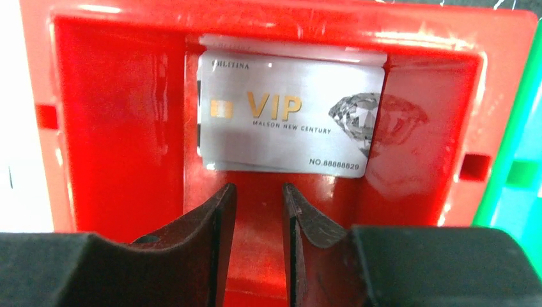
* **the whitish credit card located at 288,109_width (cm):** 5.4
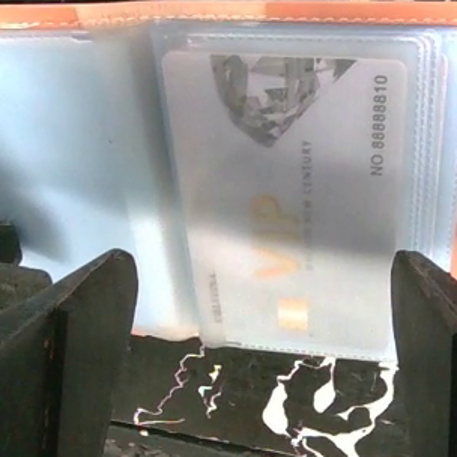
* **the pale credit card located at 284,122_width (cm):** 5.5
